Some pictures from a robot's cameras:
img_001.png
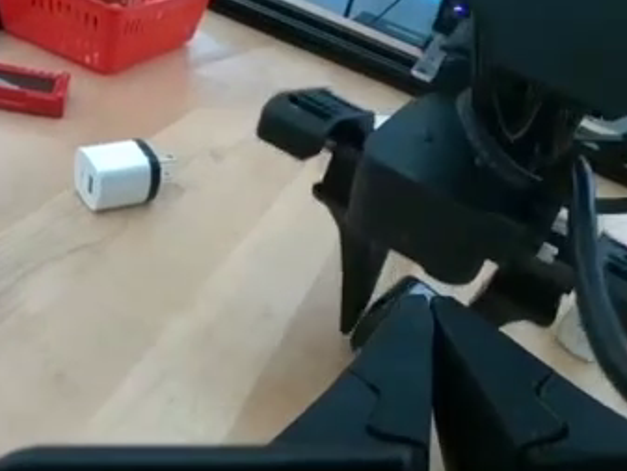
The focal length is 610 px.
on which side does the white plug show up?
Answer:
left
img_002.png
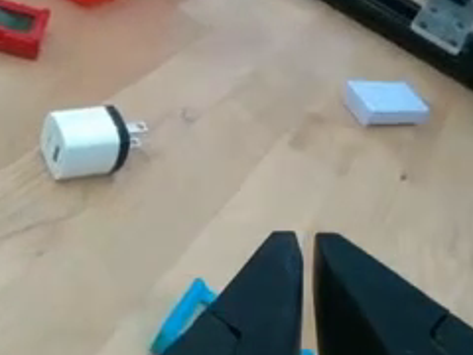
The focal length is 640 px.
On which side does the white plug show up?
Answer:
left
